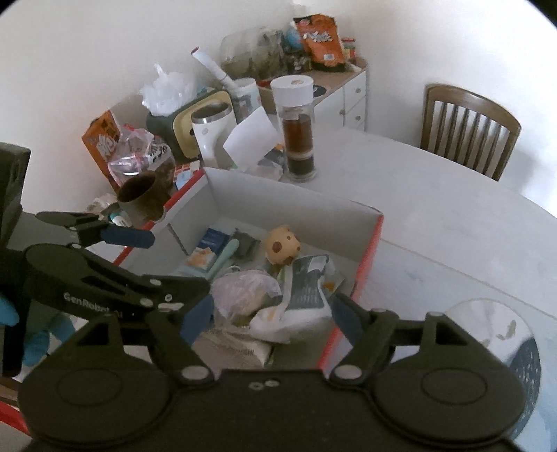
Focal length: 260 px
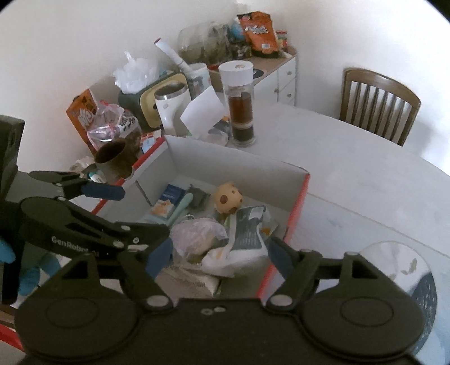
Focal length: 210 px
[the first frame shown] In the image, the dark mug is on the left.
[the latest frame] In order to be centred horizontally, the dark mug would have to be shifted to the right.
